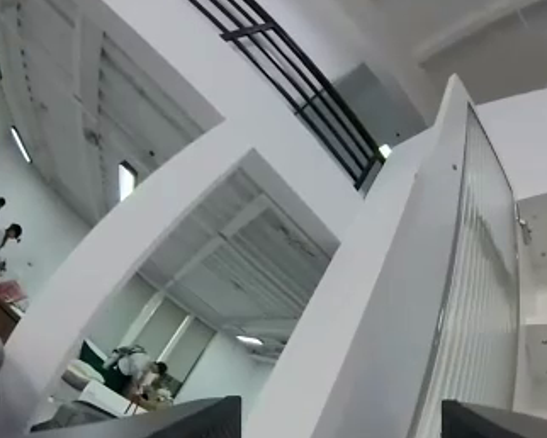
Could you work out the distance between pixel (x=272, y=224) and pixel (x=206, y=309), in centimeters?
roughly 430.7 centimeters
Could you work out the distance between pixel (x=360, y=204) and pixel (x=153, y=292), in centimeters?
roughly 580.9 centimeters
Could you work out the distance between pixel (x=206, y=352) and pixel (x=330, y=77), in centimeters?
roughly 630.5 centimeters
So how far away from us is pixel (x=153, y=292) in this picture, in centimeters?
roughly 600.8 centimeters
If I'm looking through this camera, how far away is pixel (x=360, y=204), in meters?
roughly 1.791 meters
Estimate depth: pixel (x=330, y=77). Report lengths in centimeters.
roughly 274.6 centimeters
